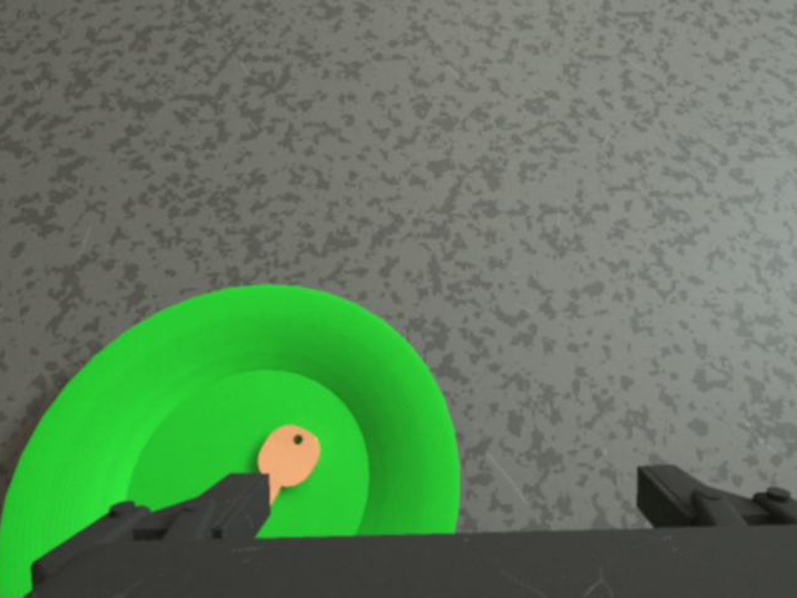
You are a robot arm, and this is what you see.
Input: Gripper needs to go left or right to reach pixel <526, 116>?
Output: right
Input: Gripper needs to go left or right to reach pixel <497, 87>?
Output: right
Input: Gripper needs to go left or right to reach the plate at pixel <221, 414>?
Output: left
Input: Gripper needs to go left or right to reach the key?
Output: left
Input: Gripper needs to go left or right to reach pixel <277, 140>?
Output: left
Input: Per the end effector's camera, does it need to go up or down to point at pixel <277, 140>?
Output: up
